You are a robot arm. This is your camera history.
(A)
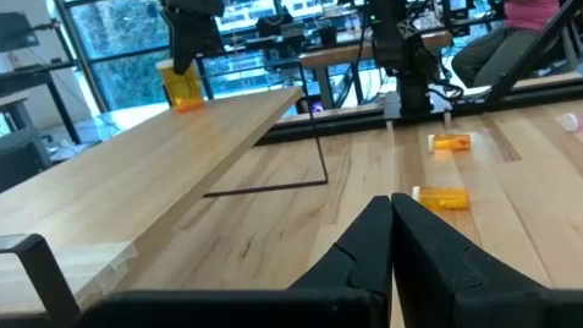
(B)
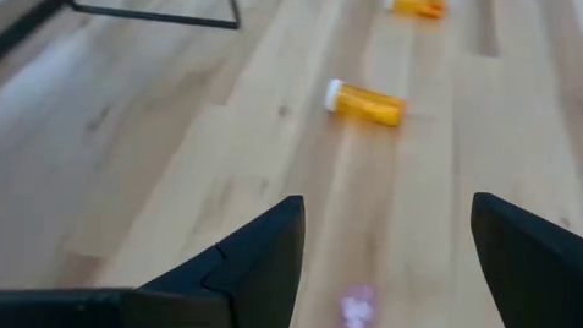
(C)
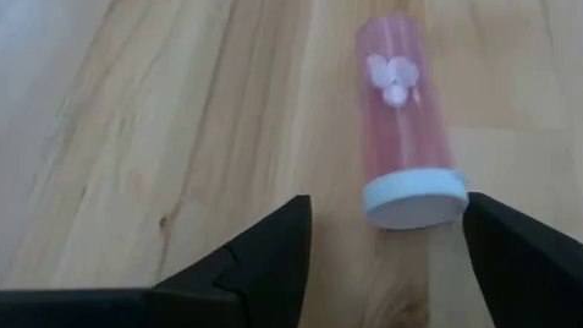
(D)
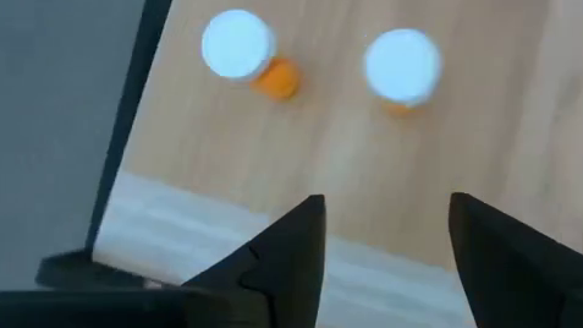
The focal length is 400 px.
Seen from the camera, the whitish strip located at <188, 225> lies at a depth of 20.6 centimetres.
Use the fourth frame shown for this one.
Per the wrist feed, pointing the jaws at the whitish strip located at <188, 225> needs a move down.
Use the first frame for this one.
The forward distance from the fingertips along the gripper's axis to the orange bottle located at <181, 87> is 38.7 centimetres.
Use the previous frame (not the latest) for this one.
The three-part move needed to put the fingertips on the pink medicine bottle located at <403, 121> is 0.6 centimetres right, 2.0 centimetres up and 2.1 centimetres forward.
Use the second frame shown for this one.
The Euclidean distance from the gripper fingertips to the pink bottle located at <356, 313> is 14.2 centimetres.
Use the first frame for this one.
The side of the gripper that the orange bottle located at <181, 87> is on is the left.
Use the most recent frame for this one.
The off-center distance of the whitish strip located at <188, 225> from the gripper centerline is 9.5 centimetres left.
